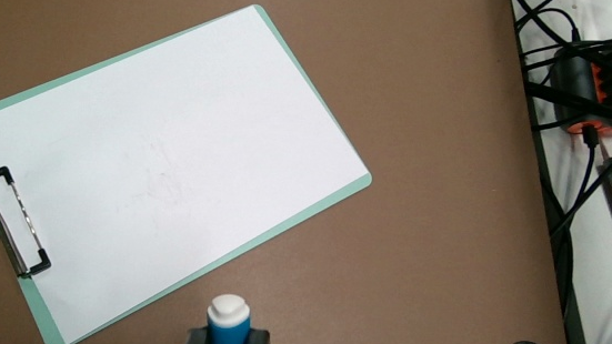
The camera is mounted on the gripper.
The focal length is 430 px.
> Suppose you stand behind the camera facing the same way. Which shoulder, left or right, is the clipboard at pixel column 161, row 160 farther from?
A) left B) right
B)
> With x growing to the right, is centre_x minus the clipboard at pixel column 161, row 160's x greater than zero?
A) yes B) no
A)
